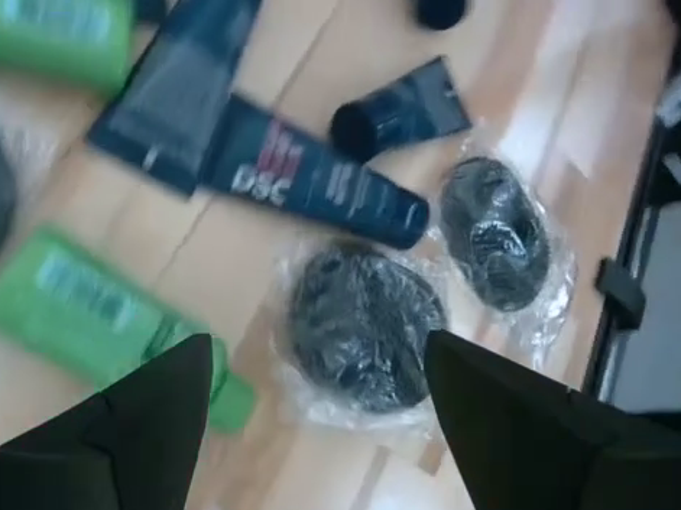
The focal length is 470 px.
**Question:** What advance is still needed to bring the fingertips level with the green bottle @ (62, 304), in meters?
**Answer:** 0.03 m.

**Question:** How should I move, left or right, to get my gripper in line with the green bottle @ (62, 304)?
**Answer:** Left.

